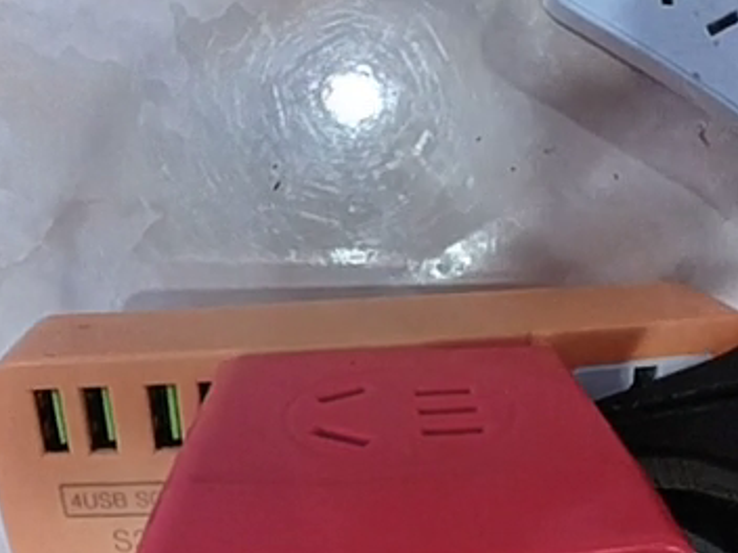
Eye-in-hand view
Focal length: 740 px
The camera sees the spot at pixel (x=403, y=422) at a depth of 9.5 cm.
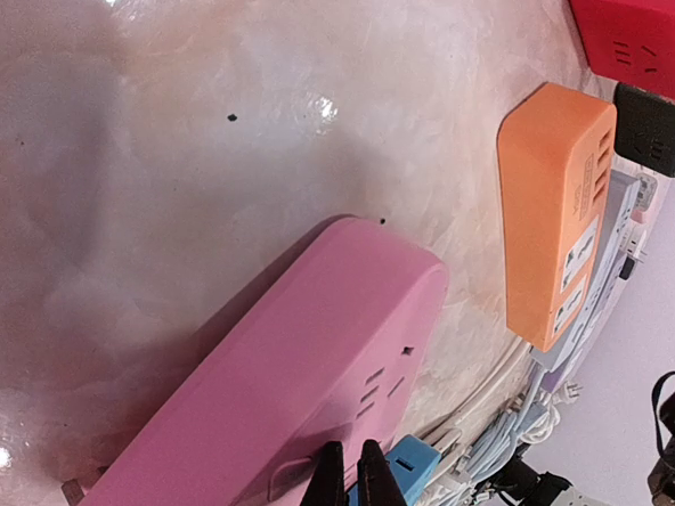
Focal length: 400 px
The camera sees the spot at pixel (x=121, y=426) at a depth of 9.6 cm.
